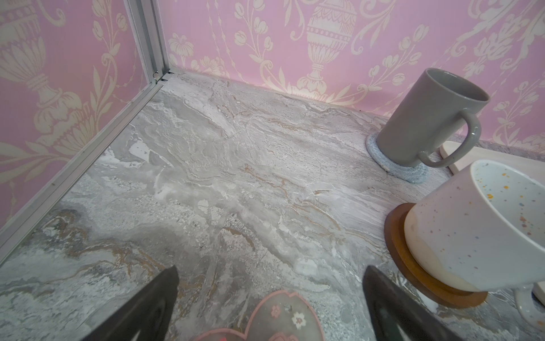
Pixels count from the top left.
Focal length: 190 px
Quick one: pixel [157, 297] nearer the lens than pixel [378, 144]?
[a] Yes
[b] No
a
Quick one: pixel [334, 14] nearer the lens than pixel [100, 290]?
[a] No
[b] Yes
a
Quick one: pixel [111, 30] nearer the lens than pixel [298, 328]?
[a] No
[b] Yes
a
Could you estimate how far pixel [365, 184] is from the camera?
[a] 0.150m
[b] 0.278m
b
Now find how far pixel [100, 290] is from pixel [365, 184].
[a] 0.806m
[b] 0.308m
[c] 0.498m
b
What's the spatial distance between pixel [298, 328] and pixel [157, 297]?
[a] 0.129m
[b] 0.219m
a
